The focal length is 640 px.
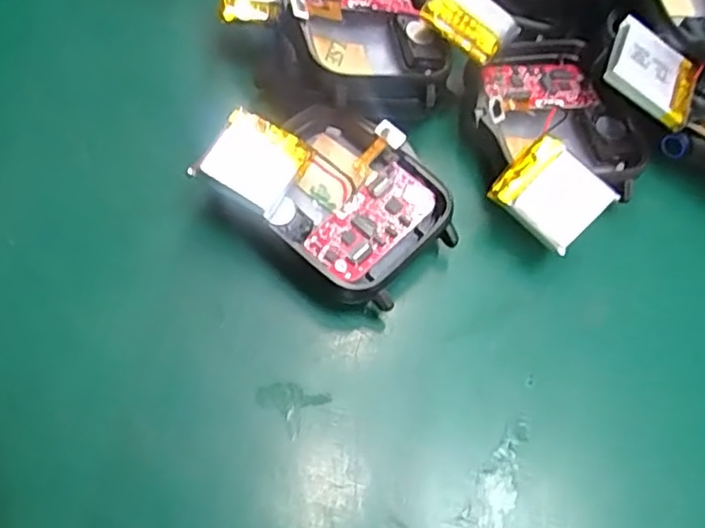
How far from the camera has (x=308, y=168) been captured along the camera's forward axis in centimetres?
14.4

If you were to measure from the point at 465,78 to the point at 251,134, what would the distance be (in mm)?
59

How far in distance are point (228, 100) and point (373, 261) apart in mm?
60

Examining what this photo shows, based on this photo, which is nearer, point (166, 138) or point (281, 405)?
point (281, 405)

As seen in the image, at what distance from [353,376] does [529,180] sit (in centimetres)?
5.8

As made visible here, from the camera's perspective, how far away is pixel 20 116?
154 mm

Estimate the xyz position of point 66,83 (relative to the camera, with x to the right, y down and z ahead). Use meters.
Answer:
(-0.074, -0.047, 0.162)

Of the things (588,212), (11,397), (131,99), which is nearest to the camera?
(11,397)

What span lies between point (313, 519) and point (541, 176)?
86mm

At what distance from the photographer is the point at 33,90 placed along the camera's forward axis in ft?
0.520

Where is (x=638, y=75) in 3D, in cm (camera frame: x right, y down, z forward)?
(6.3, -4.1, 14.5)

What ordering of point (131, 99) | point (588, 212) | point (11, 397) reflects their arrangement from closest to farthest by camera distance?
point (11, 397) < point (588, 212) < point (131, 99)

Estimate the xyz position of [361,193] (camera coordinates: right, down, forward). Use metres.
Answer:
(0.002, -0.016, 0.143)

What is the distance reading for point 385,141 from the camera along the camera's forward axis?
147 millimetres

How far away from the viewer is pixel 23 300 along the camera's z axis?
129 mm

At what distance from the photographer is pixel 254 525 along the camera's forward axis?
11.7cm

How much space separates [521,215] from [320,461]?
6.8 centimetres

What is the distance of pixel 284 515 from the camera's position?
119mm

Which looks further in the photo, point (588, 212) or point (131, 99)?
point (131, 99)

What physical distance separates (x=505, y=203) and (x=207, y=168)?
0.214 feet

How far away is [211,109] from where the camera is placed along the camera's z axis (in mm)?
160

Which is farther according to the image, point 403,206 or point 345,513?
point 403,206

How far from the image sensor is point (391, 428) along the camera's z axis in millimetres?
129
